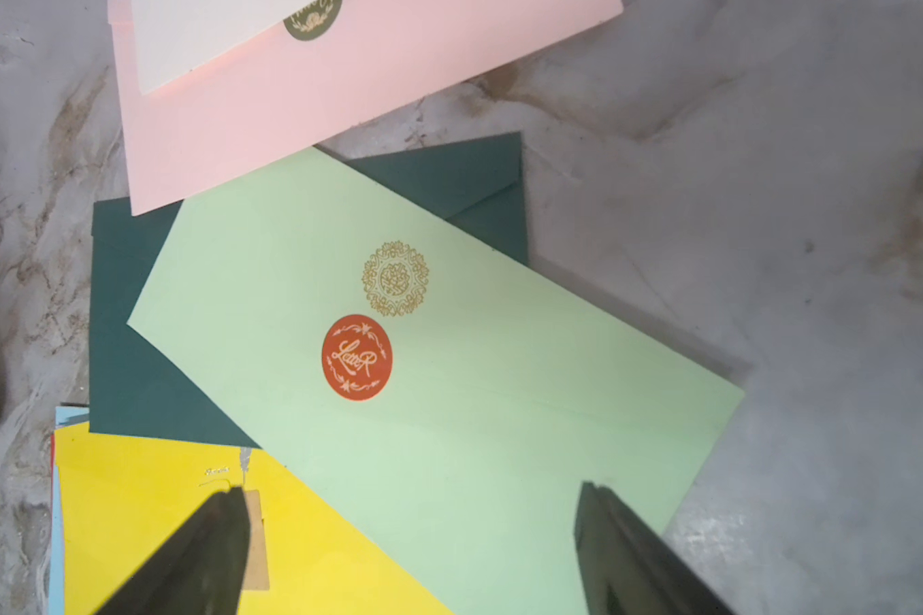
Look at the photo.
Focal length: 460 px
[INFO] the light green envelope at (440, 411) sideways distance from gripper: Right: 0.9 centimeters.
